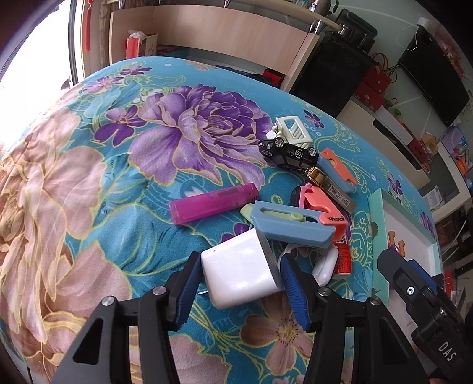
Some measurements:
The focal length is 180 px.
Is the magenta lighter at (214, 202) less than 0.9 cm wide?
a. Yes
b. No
b
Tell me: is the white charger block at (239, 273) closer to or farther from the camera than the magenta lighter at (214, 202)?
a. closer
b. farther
a
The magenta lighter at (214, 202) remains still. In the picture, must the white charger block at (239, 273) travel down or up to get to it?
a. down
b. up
b
